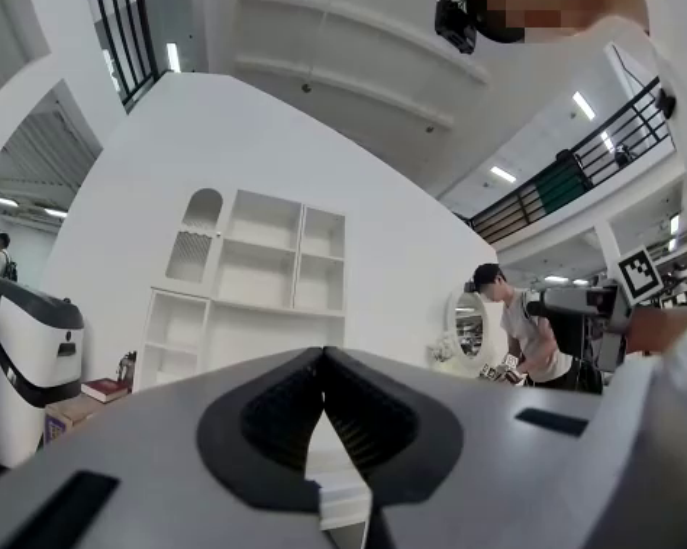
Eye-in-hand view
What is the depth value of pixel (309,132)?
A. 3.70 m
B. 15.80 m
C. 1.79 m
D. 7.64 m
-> C
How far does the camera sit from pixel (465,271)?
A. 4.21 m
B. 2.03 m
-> B
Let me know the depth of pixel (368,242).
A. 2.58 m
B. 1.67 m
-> B
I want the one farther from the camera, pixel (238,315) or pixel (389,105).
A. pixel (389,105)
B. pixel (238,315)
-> A
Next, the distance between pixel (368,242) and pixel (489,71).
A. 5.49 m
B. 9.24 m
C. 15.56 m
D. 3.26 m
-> A
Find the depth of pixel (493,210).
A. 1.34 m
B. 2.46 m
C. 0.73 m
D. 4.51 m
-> D
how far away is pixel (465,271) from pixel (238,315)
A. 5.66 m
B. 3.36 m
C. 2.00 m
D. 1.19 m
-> C
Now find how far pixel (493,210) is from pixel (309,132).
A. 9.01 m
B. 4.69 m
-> B
